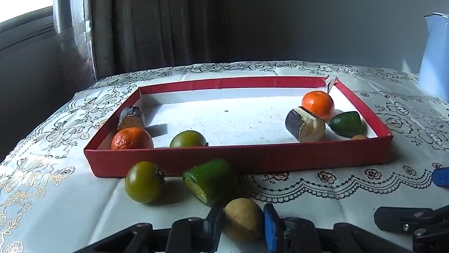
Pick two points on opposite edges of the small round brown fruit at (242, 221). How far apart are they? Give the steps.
Physical size ~ 2.8 cm
Edges: (242, 241), (244, 197)
Apparent size = sqrt((244 - 242)**2 + (241 - 197)**2) = 44 px
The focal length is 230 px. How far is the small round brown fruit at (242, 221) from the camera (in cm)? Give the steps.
Distance from the camera = focal length * physical size / apparent size = 230 * 2.8 / 44 = 14.6 cm
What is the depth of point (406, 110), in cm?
33.9
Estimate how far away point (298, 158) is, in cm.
20.3
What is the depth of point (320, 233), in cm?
9.2
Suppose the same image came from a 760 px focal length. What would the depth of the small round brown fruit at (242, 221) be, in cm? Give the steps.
Distance from the camera = focal length * physical size / apparent size = 760 * 2.8 / 44 = 48.4 cm
